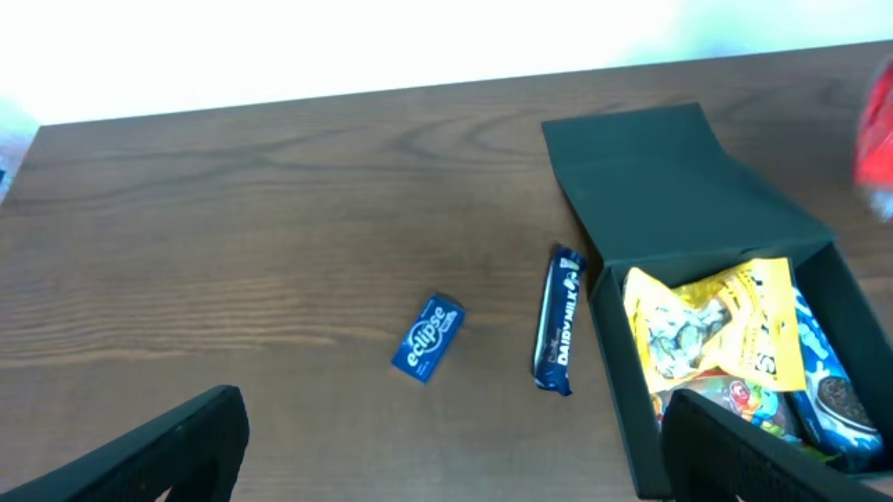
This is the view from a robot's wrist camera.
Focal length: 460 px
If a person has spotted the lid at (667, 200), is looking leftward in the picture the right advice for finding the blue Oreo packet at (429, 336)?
yes
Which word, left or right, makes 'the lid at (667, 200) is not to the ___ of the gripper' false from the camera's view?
right
